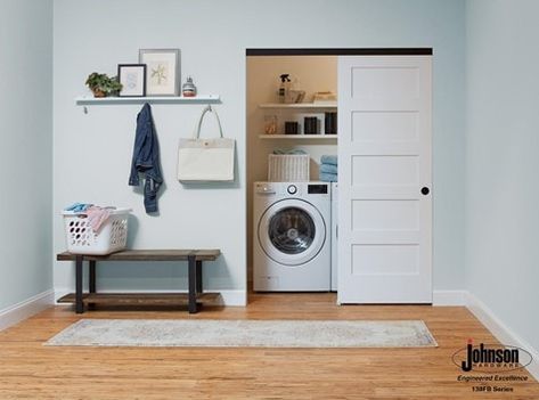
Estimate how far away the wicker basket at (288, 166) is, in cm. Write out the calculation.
Edge pixels: (268, 167), (310, 167)
Actual span ≈ 38.2 cm
Apparent span = 310 − 268 = 42 px
Focal length ≈ 620 px
Depth = focal length × actual span ÷ apparent span = 620 × 38.2 ÷ 42 = 563.9 cm
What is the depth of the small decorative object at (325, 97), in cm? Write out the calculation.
Edge pixels: (312, 97), (336, 97)
Actual span ≈ 23.2 cm
Apparent span = 336 − 312 = 24 px
Depth = focal length × actual span ÷ apparent span = 620 × 23.2 ÷ 24 = 599.3 cm
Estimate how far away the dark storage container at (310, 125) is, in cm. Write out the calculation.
Edge pixels: (310, 116), (310, 134)
Actual span ≈ 17.6 cm
Apparent span = 134 − 116 = 18 px
Depth = focal length × actual span ÷ apparent span = 620 × 17.6 ÷ 18 = 606.2 cm
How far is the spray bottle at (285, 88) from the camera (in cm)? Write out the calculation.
Edge pixels: (285, 73), (283, 102)
Actual span ≈ 28.2 cm
Apparent span = √((285 − 283)² + (102 − 73)²) = 29 px
Depth = focal length × actual span ÷ apparent span = 620 × 28.2 ÷ 29 = 602.9 cm
